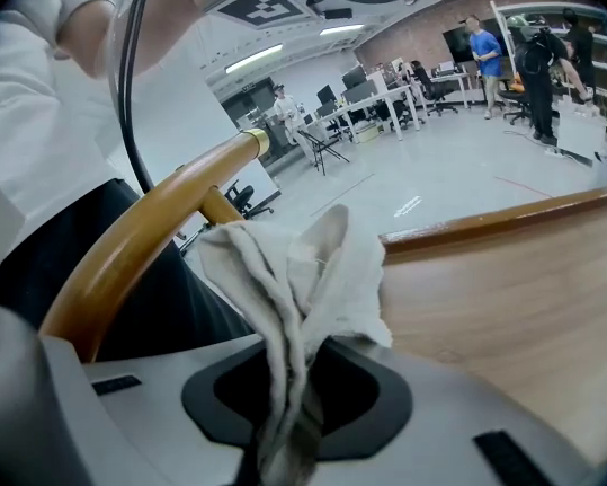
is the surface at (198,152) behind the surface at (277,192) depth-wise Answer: Nope.
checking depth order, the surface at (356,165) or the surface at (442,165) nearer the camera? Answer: The surface at (442,165).
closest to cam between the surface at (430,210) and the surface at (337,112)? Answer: The surface at (430,210).
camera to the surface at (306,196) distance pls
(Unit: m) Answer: 2.31 m.
